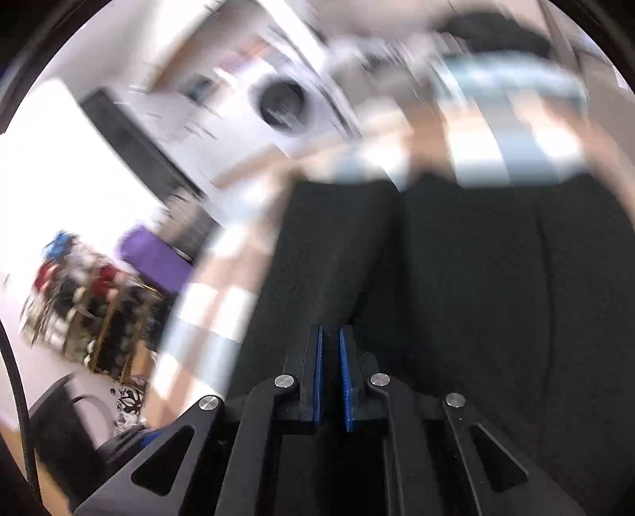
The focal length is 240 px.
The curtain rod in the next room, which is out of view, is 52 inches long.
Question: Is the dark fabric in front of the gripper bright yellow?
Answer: No, it's black.

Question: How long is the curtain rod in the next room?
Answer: The curtain rod is 52 inches long.

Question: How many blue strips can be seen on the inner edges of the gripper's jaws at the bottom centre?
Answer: Two.

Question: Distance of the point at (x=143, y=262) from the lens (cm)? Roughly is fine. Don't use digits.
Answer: One hundred twenty-six centimetres.

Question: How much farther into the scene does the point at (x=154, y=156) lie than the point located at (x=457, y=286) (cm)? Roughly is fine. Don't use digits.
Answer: Two hundred sixteen centimetres.

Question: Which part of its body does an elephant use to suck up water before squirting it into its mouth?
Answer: An elephant uses its trunk to suck up water.

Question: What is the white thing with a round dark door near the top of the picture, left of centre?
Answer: It looks like a front-loading washing machine.

